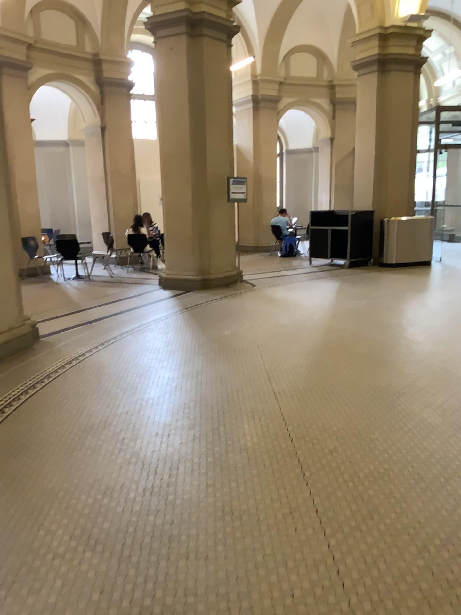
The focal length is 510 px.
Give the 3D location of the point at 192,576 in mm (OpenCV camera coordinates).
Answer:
(-154, 1056, 2002)

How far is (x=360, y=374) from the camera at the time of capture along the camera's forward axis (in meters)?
4.22

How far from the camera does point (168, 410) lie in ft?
11.8

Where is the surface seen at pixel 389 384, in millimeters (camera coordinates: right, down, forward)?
(1227, 613, 3996)

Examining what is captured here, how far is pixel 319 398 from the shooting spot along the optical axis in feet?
12.2

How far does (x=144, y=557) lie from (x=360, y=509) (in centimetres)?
101

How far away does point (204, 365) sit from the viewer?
4.56 metres

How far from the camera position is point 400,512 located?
2381 millimetres

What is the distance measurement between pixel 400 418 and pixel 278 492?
4.02 feet

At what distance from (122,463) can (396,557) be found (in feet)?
4.94

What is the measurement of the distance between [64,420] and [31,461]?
1.81 ft

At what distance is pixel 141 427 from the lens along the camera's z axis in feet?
10.9

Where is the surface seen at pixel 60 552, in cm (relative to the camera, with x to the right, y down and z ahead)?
(-72, 103, 215)

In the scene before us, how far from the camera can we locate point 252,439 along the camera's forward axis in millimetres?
3117

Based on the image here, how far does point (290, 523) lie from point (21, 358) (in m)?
3.44

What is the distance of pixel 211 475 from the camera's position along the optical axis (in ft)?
8.91

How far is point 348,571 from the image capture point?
2.00 meters
